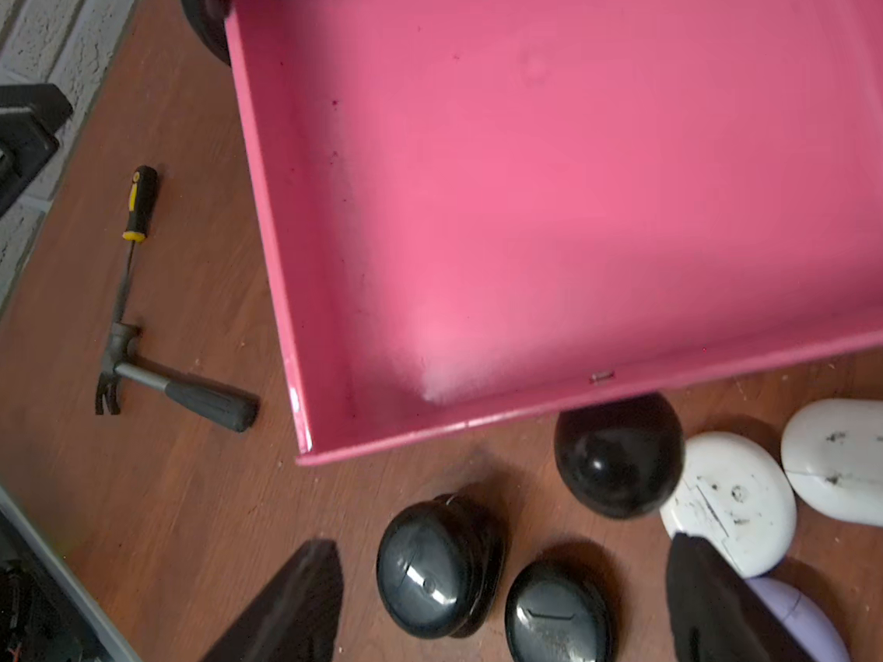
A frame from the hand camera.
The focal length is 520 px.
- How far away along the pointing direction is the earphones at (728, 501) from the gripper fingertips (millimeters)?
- roughly 79 mm
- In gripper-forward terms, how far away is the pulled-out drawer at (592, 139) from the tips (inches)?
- roughly 3.2 in
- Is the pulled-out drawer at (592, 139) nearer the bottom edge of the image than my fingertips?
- no
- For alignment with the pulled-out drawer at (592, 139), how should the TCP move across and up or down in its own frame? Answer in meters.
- 0.021 m right and 0.055 m up
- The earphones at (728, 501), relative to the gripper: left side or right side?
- right
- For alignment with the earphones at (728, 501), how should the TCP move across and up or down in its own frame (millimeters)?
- 82 mm right and 72 mm down
